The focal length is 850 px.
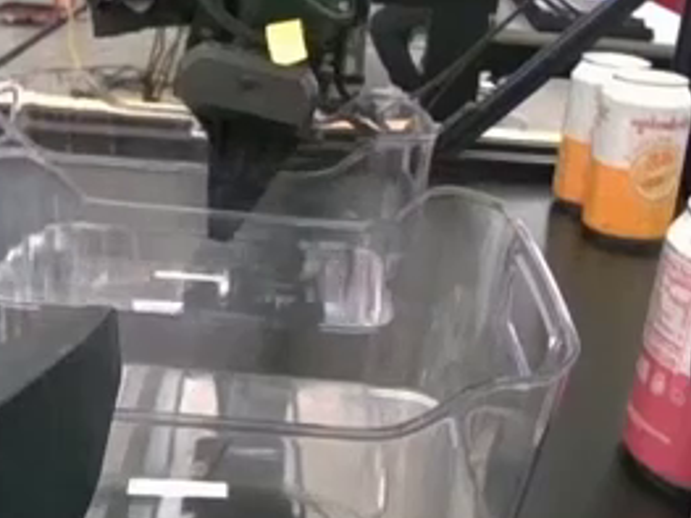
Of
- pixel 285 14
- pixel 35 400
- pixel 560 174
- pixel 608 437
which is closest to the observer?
pixel 35 400

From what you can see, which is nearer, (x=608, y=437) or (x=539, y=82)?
(x=608, y=437)

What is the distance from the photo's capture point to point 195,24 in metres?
0.37

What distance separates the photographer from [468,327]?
1.341 feet

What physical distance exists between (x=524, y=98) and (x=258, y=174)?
0.49m

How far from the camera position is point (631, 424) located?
39.6cm

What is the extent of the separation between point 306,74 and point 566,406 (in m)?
0.23

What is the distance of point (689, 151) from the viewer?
2.589ft

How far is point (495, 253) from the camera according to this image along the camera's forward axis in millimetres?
381

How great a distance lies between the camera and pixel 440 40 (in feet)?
4.29

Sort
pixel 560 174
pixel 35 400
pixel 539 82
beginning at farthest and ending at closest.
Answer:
pixel 539 82 > pixel 560 174 > pixel 35 400

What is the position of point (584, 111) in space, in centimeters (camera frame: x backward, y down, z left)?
(-69.3, -12.2, -19.7)

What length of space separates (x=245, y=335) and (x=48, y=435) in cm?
36.2

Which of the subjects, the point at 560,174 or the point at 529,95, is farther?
the point at 529,95

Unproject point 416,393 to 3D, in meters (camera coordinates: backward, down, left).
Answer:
(-0.439, 0.067, -0.036)

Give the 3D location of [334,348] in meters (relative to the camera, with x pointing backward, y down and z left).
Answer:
(-0.452, 0.046, 0.006)

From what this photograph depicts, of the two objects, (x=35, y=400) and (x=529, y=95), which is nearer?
(x=35, y=400)

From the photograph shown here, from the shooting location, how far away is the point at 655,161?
2.098ft

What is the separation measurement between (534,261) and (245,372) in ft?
0.59

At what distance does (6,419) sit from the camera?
3.03 inches

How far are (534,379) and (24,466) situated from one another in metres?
0.19

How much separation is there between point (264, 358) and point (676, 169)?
382 millimetres

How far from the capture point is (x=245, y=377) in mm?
442
